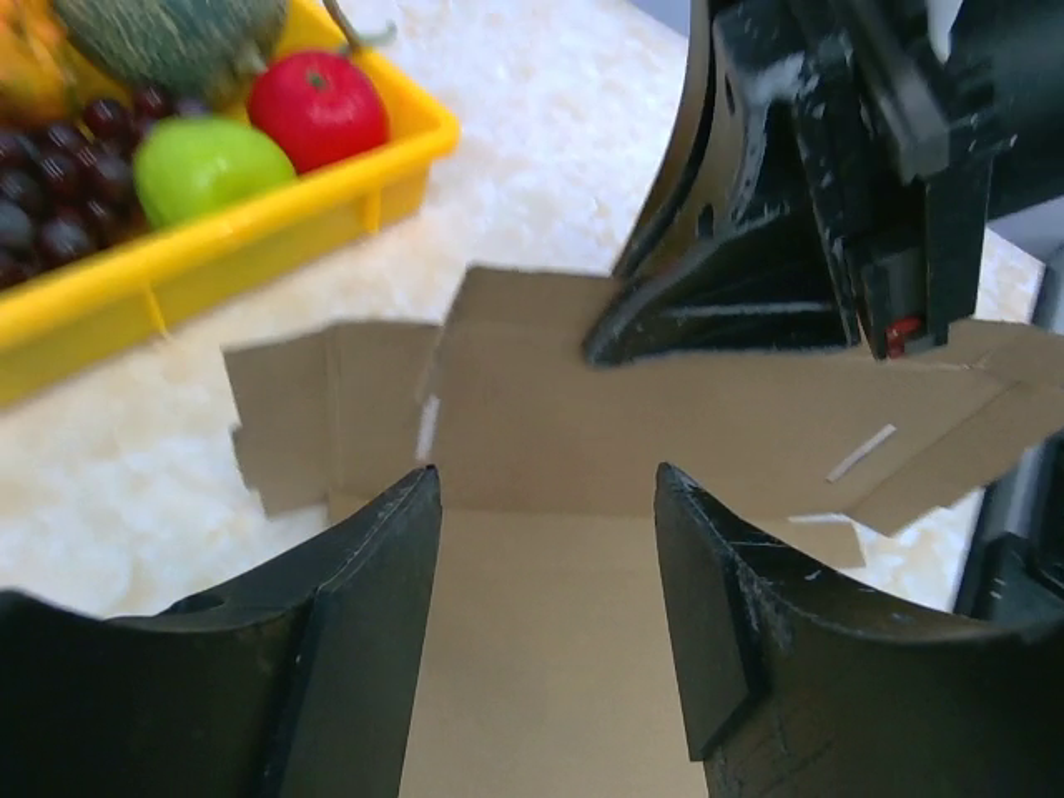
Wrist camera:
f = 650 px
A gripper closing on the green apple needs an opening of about 2.5 inches.
